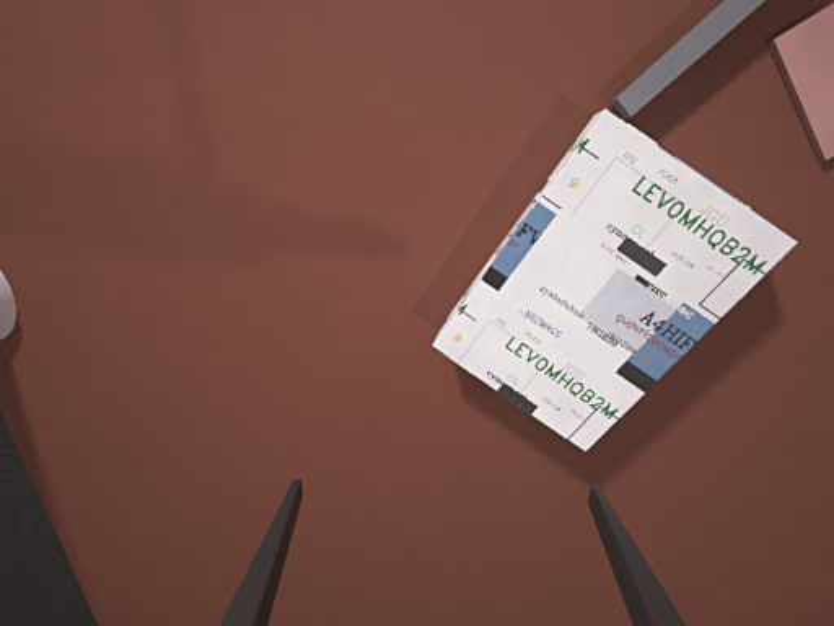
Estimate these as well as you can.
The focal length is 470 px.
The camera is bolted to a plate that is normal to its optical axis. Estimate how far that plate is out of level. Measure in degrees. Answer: 22°
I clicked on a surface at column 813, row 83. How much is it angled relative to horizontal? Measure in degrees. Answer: 0°
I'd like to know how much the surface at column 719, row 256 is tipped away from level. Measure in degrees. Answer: 0°
